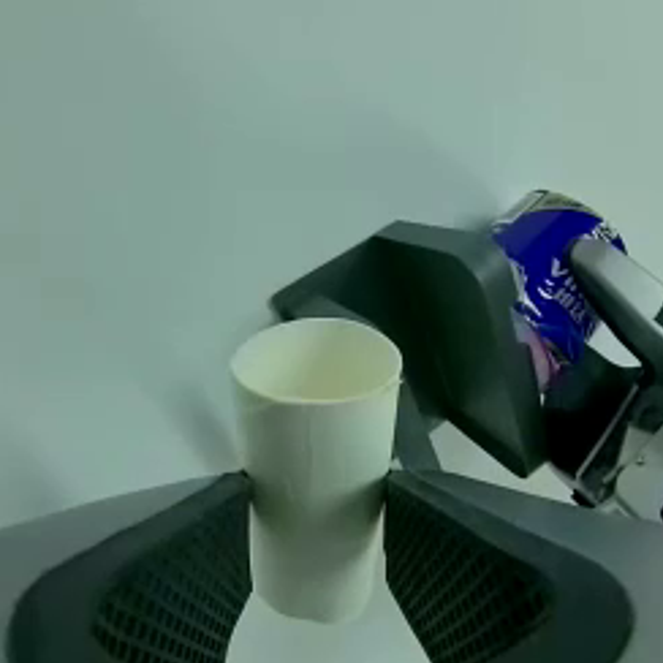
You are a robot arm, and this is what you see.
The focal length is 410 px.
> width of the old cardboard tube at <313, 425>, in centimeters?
roughly 3.4 cm
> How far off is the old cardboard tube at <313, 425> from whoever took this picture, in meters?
roughly 0.085 m
